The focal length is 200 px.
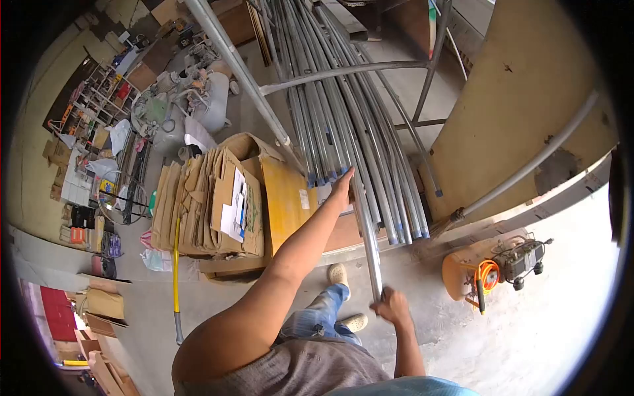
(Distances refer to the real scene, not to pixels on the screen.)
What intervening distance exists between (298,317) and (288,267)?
15.15 inches

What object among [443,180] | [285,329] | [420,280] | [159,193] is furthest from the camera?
[420,280]

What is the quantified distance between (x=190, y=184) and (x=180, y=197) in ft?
0.223

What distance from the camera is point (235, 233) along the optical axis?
1.999 ft

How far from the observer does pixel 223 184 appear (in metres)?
0.575

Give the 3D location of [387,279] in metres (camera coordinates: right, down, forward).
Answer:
(0.533, 0.624, 1.371)

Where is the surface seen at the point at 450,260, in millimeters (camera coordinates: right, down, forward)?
(795, 376, 971)

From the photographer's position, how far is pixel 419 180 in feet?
3.865

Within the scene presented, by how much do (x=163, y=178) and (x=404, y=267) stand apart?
59.81 inches

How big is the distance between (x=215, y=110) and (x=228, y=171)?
1.168 m

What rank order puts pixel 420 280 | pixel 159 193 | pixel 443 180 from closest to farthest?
pixel 159 193, pixel 443 180, pixel 420 280

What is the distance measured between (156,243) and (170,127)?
4.265ft

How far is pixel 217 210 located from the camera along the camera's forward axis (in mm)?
527

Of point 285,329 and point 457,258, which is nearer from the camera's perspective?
point 285,329

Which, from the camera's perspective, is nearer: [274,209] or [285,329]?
[285,329]

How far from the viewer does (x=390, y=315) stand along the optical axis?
1.384 ft

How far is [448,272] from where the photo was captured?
0.943 meters

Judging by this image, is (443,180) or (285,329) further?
(443,180)

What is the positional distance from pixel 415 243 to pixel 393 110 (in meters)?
0.991

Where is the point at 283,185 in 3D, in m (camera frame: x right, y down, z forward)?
(-0.153, -0.052, 0.949)

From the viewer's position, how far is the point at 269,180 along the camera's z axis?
87.6cm

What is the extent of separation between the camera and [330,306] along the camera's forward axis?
0.793m

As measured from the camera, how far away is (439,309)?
109.5cm
